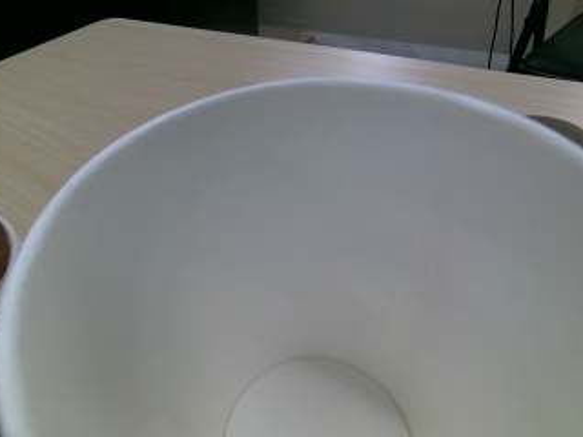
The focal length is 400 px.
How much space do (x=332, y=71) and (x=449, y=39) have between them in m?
1.251

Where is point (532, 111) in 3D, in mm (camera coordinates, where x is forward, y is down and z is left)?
(281, -74, -166)

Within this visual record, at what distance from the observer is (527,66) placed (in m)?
0.892

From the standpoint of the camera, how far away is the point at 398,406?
126 millimetres

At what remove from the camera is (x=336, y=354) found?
0.139 meters

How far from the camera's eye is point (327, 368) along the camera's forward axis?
14.0 cm

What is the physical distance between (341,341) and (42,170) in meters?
0.249

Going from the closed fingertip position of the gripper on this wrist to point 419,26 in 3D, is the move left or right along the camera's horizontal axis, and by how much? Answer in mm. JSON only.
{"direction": "right", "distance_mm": 449}

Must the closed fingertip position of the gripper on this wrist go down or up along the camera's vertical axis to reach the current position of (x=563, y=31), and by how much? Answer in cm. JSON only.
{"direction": "up", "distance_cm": 44.0}

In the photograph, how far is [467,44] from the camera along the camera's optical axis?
136.1cm

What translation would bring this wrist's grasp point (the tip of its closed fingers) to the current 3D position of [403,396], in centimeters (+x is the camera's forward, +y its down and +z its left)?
(0.9, 4.8, -3.1)

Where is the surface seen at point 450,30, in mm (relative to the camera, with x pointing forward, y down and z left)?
(1365, -641, -539)

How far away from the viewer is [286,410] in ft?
0.414

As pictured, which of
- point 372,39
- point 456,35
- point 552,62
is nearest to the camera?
point 552,62

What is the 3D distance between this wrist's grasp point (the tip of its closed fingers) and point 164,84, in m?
0.304

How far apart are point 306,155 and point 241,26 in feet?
4.440

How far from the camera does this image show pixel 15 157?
0.943 feet

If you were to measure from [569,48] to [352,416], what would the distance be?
1049 mm

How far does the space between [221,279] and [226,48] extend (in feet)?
1.212

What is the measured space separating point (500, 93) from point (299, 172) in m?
0.268

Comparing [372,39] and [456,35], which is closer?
[456,35]

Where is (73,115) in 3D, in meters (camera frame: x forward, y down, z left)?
(0.329, -0.089, 0.187)

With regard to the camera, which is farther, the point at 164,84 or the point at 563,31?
the point at 563,31

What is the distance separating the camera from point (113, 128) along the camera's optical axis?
30.6 centimetres

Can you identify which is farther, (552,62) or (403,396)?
(552,62)

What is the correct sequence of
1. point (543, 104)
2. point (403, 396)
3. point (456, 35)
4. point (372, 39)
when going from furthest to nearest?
point (372, 39) > point (456, 35) > point (543, 104) > point (403, 396)

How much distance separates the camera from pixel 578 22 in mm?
979
